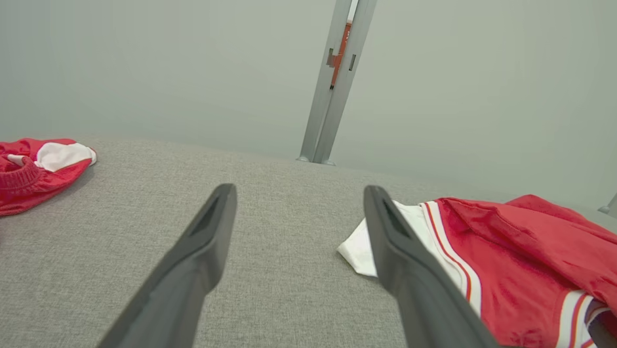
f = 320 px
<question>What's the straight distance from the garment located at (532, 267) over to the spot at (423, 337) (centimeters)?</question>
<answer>Just about 29.9cm.</answer>
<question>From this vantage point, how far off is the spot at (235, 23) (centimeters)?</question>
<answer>Estimated at 63.9cm.</answer>
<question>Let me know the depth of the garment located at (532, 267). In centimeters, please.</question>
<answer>Around 29.7cm.</answer>
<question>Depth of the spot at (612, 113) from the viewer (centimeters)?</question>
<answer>Its depth is about 87.1cm.</answer>
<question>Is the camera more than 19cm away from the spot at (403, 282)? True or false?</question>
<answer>False.</answer>
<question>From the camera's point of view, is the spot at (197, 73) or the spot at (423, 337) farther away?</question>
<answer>The spot at (197, 73).</answer>
